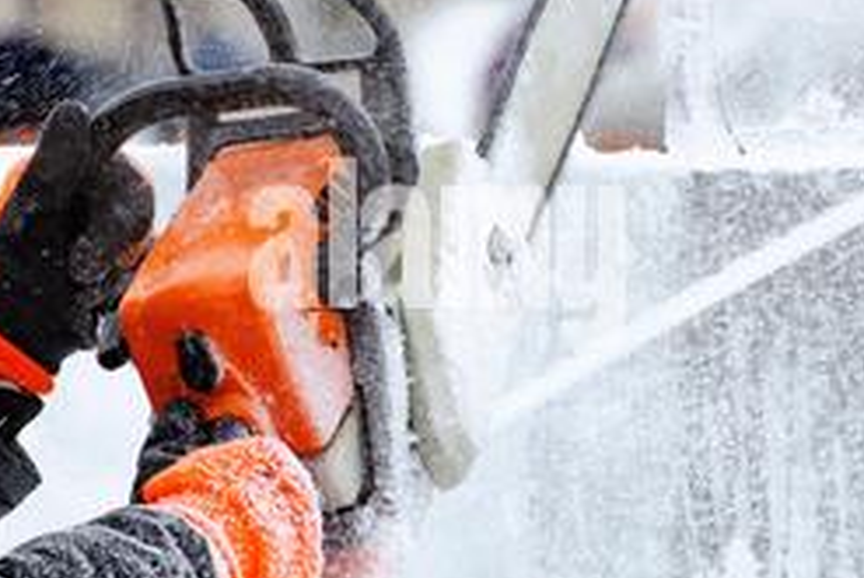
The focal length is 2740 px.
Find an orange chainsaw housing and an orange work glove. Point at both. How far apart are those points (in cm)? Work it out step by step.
Orange chainsaw housing: at (250, 299), depth: about 191.5 cm
Orange work glove: at (47, 260), depth: about 203.3 cm
Offset in the image plane: about 16.1 cm
Depth offset = 203.3 - 191.5 = 11.8 cm
Straight-line distance = sqrt(offset in the image plane^2 + depth offset^2) = sqrt(16.1^2 + 11.8^2) = 20.0 cm
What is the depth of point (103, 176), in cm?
200.1
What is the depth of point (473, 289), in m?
2.006
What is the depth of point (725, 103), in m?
2.612
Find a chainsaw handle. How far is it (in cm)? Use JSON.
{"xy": [246, 103], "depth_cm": 195.7}
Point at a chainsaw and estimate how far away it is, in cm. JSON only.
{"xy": [341, 208], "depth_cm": 195.0}
